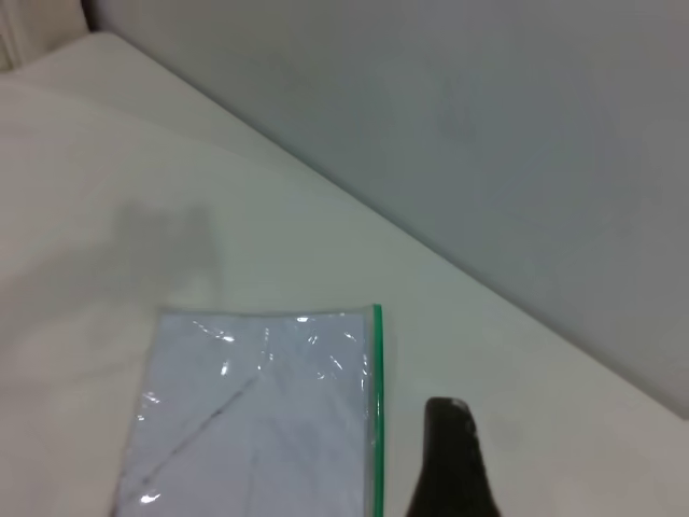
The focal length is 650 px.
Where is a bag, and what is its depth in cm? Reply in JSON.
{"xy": [259, 421], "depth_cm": 62.3}
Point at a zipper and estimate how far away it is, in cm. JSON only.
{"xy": [377, 409], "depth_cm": 64.1}
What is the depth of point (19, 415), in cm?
60.9
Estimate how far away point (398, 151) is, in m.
0.697
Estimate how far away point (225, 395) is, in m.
0.636
